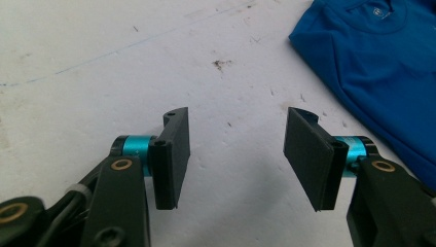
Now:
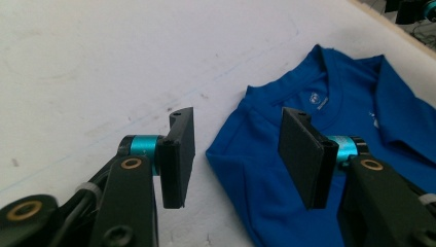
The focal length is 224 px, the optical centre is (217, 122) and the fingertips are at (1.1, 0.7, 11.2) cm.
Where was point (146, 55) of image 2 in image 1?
out of view
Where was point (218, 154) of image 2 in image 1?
[303, 31]
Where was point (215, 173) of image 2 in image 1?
[298, 53]
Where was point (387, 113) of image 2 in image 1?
out of view
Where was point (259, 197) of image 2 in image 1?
[344, 66]
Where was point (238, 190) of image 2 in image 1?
[326, 59]
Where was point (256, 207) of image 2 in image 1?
[343, 73]
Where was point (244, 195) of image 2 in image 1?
[332, 61]
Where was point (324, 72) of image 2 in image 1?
out of view
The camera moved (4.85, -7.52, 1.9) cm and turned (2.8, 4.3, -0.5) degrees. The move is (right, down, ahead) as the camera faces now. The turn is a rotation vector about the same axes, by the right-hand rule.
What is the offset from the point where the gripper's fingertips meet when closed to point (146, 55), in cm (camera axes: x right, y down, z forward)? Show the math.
Match in image 1: out of view, so can't triangulate
Depth by eye ~ 19.4 cm
Right of the camera = (x - centre x) * depth / focal length = (146 - 217) * 19.4 / 224 = -6.1 cm
Down from the camera = (y - centre y) * depth / focal length = (55 - 122) * 19.4 / 224 = -5.8 cm
From the fingertips = (right, down, depth) - fingertips = (-6.1, -5.8, 19.4) - (1.1, 0.7, 11.2) = (-7.2, -6.5, 8.2) cm
Would the fingertips close on that exact spot? no
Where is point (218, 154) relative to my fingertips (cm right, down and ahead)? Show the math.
Match in image 1: (303, 31)
Lens distortion: small
Without the rotation = (303, 31) rotated by (-2.8, -4.3, 0.5) degrees = (284, 46)
Shift in y = 46 - 154 = -108 px
Pixels from centre = 46 - 122 = -76 px
Depth = (focal length * move down - pixels from centre * move ahead) / shift = (224 * (-7.52) - (-76) * 1.9) / (-108) = (-1684.48 - (-144.4)) / (-108) = -1540.08 / (-108) = 14.3 cm
Right of the camera = (x - centre x) * depth / focal length = (218 - 217) * 14.3 / 224 = 0.1 cm
Down from the camera = (y - centre y) * depth / focal length = (154 - 122) * 14.3 / 224 = 2.0 cm
From the fingertips = (right, down, depth) - fingertips = (0.1, 2.0, 14.3) - (1.1, 0.7, 11.2) = (-1.0, 1.3, 3.1) cm
Would the fingertips close on that exact spot? no
